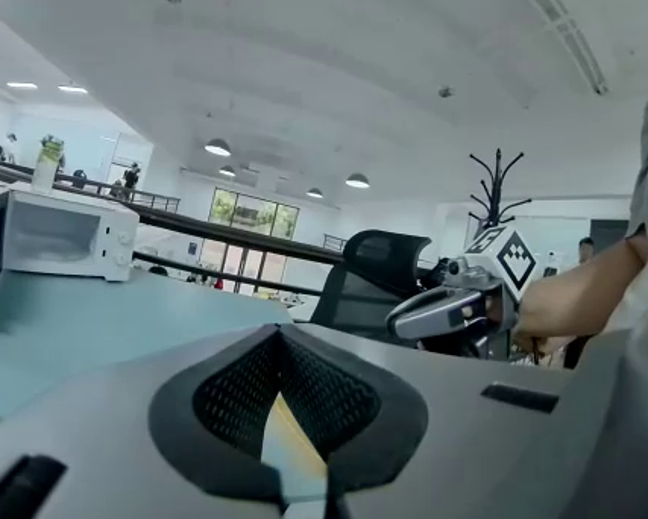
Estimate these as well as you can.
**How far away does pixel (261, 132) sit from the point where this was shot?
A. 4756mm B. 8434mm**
A

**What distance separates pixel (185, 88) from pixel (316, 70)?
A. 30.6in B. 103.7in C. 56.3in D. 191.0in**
B

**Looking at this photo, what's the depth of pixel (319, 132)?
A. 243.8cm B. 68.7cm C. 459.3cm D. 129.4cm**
C

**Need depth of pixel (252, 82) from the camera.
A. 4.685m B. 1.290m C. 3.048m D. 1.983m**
C

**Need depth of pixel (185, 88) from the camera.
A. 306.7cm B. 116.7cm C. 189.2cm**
A

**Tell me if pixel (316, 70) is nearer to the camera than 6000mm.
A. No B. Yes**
B

